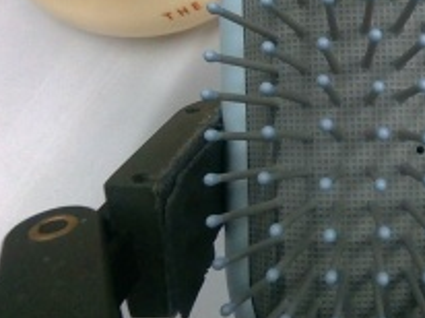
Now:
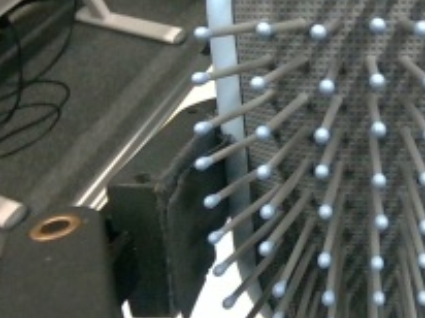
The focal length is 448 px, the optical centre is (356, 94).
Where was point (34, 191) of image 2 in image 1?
out of view
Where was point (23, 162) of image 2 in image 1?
out of view
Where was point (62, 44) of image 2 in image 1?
out of view
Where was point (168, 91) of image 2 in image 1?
out of view
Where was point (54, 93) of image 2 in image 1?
out of view
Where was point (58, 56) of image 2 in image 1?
out of view
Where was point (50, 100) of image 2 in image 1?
out of view
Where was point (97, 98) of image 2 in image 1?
out of view
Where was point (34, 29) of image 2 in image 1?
out of view
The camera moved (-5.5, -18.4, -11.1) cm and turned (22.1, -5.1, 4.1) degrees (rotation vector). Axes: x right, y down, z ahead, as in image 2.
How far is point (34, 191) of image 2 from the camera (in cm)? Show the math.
Match in image 1: out of view, so can't triangulate
Estimated depth ≈ 125.7 cm
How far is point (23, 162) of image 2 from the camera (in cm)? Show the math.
Match in image 1: out of view, so can't triangulate
Estimated depth ≈ 132.9 cm
